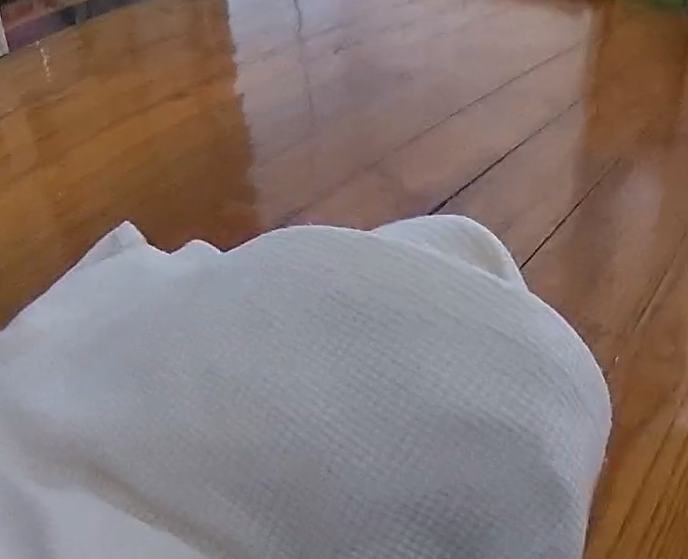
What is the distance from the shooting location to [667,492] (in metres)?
0.26

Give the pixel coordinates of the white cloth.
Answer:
(171,435)

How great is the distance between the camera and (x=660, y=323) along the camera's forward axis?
1.172 feet

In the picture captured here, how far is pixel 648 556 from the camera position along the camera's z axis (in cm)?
23.7

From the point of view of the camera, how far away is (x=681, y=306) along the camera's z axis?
1.209 feet
